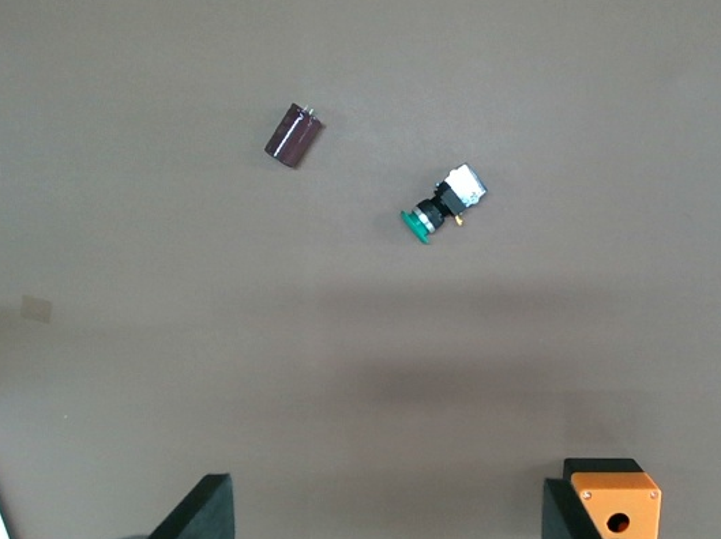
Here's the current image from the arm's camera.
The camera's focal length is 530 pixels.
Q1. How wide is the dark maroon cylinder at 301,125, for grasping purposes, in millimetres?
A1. Around 31 mm across.

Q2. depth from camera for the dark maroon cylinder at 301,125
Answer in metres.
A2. It's 0.48 m away.

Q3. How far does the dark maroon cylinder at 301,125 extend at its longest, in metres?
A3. Probably 0.05 m.

